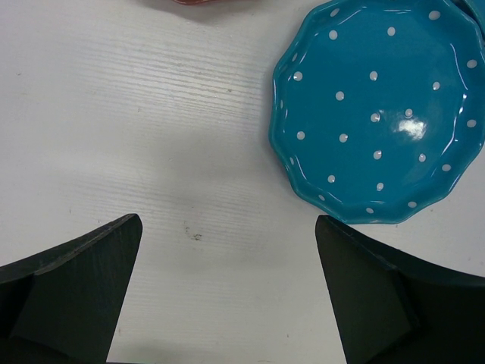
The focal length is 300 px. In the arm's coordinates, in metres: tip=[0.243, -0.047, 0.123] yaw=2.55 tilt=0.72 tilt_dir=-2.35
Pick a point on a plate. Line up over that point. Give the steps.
Plate: at (377, 125)
Going straight down, the gripper lands at: (212, 183)
Gap right in the picture: about 0.143 m
Gap up in the picture: about 0.051 m
Picture right, in the arm's axes = (cos(yaw), sin(yaw)) = (cos(2.55), sin(2.55)) = (-0.830, 0.558)
Picture up, in the arm's axes = (-sin(yaw), cos(yaw)) = (-0.558, -0.830)
Move = gap right * picture right + gap up * picture up = 0.143 * (-0.830, 0.558) + 0.051 * (-0.558, -0.830) = (-0.147, 0.037) m
Target = tip + move = (0.243, -0.047) + (-0.147, 0.037) = (0.096, -0.010) m
Length of the move = sqrt((-0.147)^2 + 0.037^2) = 0.152 m
Lined up before moving (within 0.02 m)? 0.152 >= 0.02, so no
